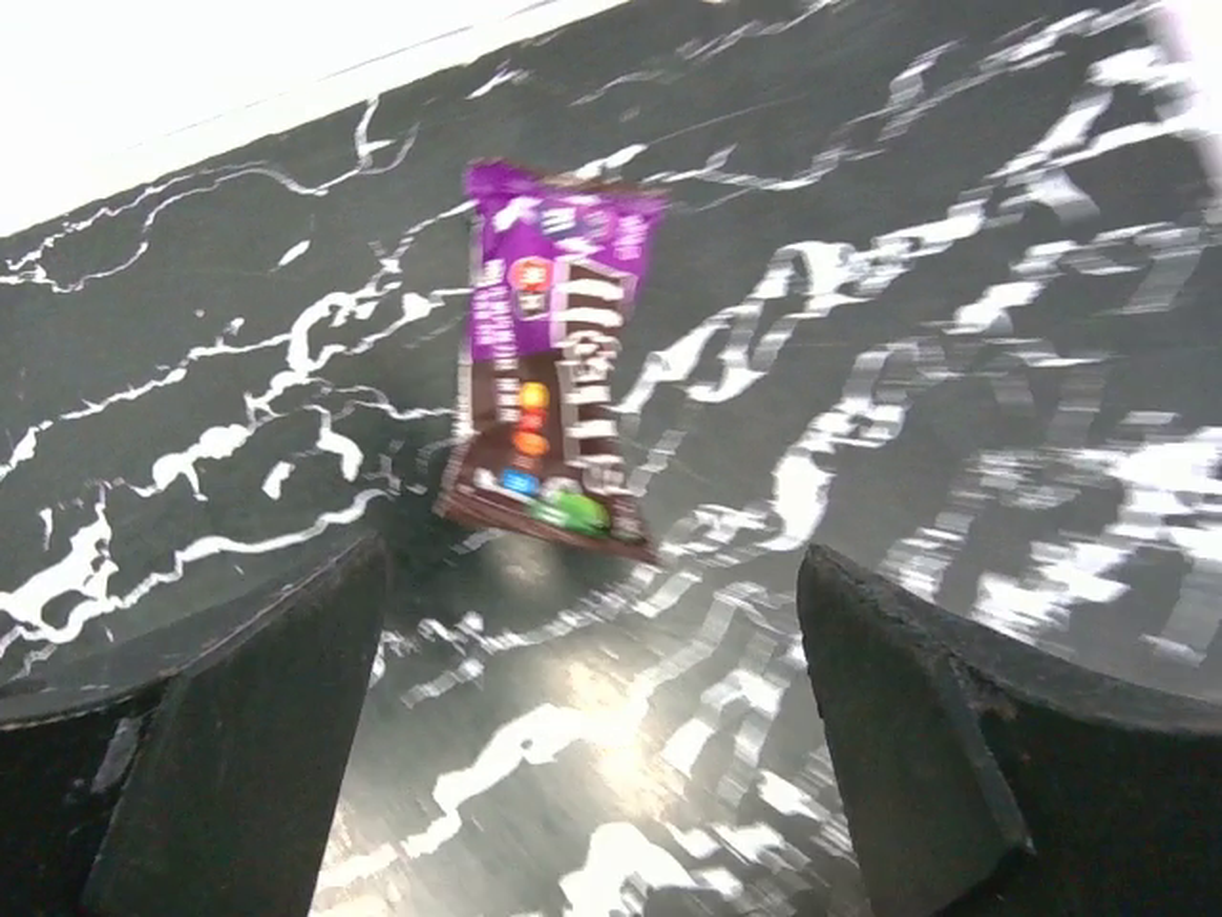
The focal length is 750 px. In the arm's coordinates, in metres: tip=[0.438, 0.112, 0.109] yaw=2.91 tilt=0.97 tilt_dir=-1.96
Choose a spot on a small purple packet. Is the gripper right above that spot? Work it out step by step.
Small purple packet: at (554, 373)
Going straight down, the gripper lands at: (527, 544)
Offset right in the picture ≈ 0.005 m
Offset up in the picture ≈ 0.050 m
Picture right, in the arm's axes = (cos(yaw), sin(yaw)) = (cos(2.91), sin(2.91)) = (-0.973, 0.230)
Picture up, in the arm's axes = (-sin(yaw), cos(yaw)) = (-0.230, -0.973)
Move = offset right * picture right + offset up * picture up = 0.005 * (-0.973, 0.230) + 0.050 * (-0.230, -0.973) = (-0.016, -0.048) m
Target = tip + move = (0.438, 0.112) + (-0.016, -0.048) = (0.422, 0.064) m
Length of the move = sqrt((-0.016)^2 + (-0.048)^2) = 0.051 m
Lined up (within 0.02 m)? 0.051 >= 0.02, so no
